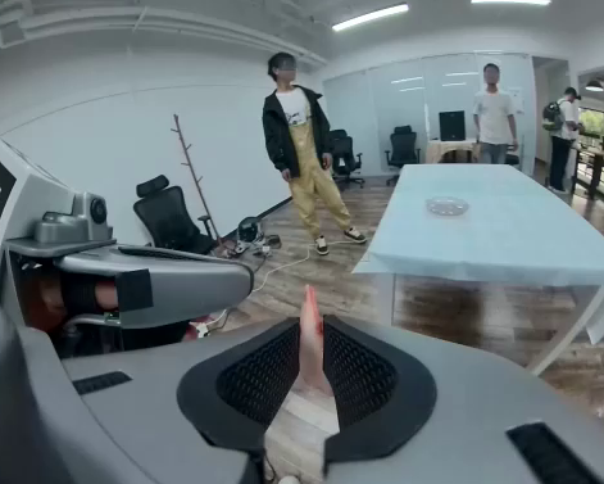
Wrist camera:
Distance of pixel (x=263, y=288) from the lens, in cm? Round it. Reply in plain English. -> Pixel (x=263, y=288) has a depth from the camera of 160 centimeters.
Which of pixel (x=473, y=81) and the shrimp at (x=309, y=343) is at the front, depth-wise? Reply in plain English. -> Of pixel (x=473, y=81) and the shrimp at (x=309, y=343), nearest the camera position is the shrimp at (x=309, y=343).
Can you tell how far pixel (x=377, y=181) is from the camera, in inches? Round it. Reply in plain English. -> The estimated depth of pixel (x=377, y=181) from the camera is 138 inches.
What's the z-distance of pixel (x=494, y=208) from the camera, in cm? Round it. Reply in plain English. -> Pixel (x=494, y=208) sits 51 centimeters from the camera.
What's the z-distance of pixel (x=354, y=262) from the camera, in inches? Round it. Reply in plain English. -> Pixel (x=354, y=262) sits 64 inches from the camera.
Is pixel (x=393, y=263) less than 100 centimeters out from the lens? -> yes
